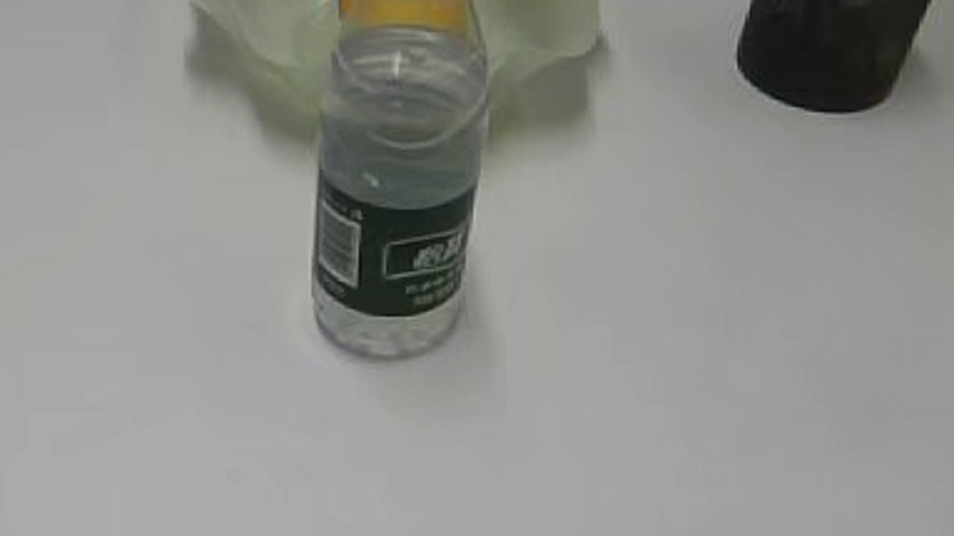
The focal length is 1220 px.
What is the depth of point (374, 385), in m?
0.467
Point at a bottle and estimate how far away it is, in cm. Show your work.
Position in the image: (409, 86)
Opposite edges: (322, 107), (483, 127)
Size in pixels = √((483 − 322)² + (127 − 107)²) = 162 px
Physical size ≈ 5.4 cm
Distance from the camera = focal length × physical size / size in pixels = 1220 × 5.4 / 162 = 40.7 cm
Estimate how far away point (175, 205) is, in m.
0.530
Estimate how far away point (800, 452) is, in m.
0.454
